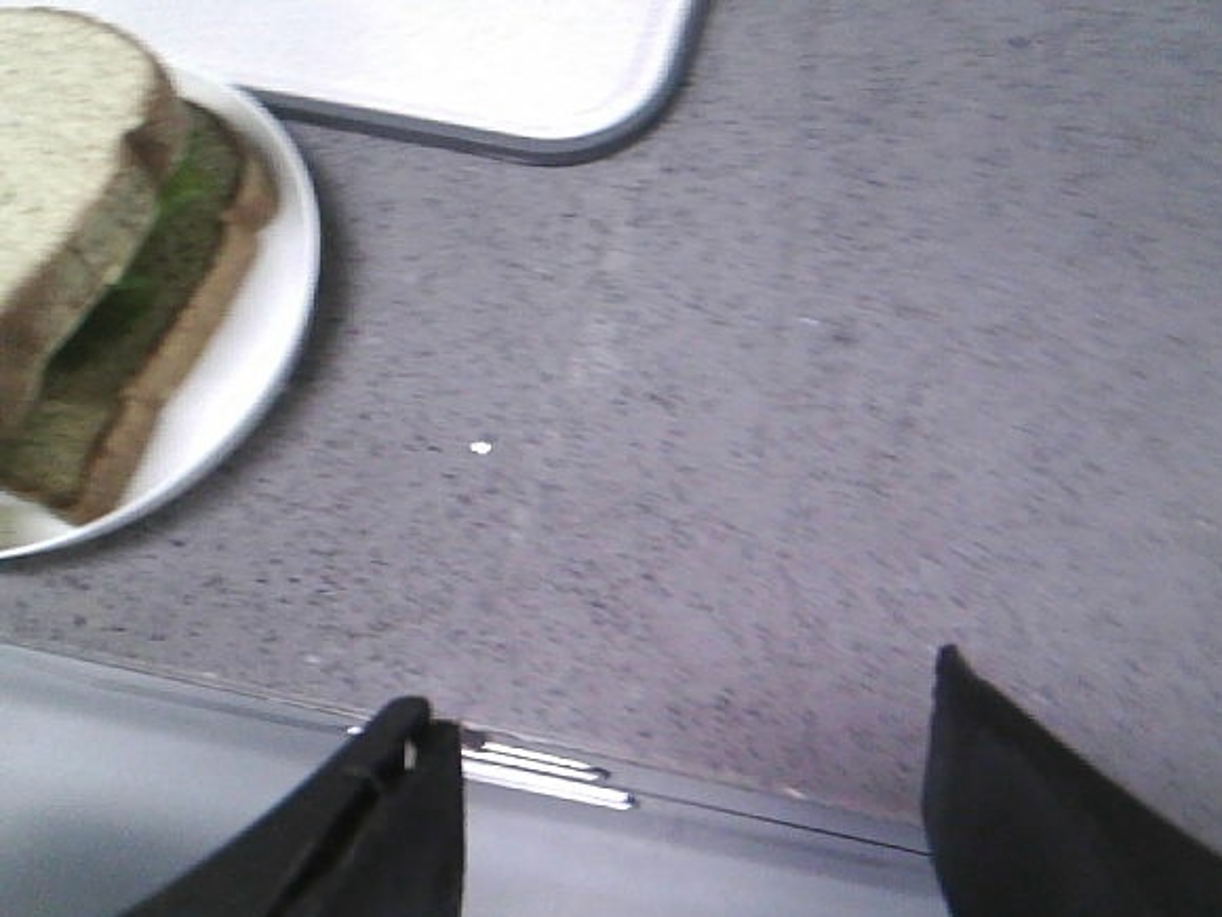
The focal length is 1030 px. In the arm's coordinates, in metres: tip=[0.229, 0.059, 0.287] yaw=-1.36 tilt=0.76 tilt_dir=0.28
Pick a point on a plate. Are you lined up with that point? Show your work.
Plate: pixel (264, 317)
Going straight down, the gripper lands at: (737, 858)
Error right in the picture: about -0.144 m
Error up in the picture: about 0.167 m
Picture right, in the arm's axes = (cos(yaw), sin(yaw)) = (cos(-1.36), sin(-1.36)) = (0.209, -0.978)
Picture up, in the arm's axes = (-sin(yaw), cos(yaw)) = (0.978, 0.209)
Move = error right * picture right + error up * picture up = -0.144 * (0.209, -0.978) + 0.167 * (0.978, 0.209) = (0.133, 0.176) m
New position = tip + move = (0.229, 0.059) + (0.133, 0.176) = (0.362, 0.235) m
Length of the move = sqrt(0.133^2 + 0.176^2) = 0.221 m
Lined up (within 0.02 m)? 0.221 >= 0.02, so no
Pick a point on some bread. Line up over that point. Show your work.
Bread: pixel (64, 148)
Going straight down, the gripper lands at: (737, 858)
Error right in the picture: about -0.173 m
Error up in the picture: about 0.181 m
Picture right, in the arm's axes = (cos(yaw), sin(yaw)) = (cos(-1.36), sin(-1.36)) = (0.209, -0.978)
Picture up, in the arm's axes = (-sin(yaw), cos(yaw)) = (0.978, 0.209)
Move = error right * picture right + error up * picture up = -0.173 * (0.209, -0.978) + 0.181 * (0.978, 0.209) = (0.141, 0.207) m
New position = tip + move = (0.229, 0.059) + (0.141, 0.207) = (0.370, 0.266) m
Length of the move = sqrt(0.141^2 + 0.207^2) = 0.250 m
Lined up before moving (within 0.02 m)? 0.250 >= 0.02, so no
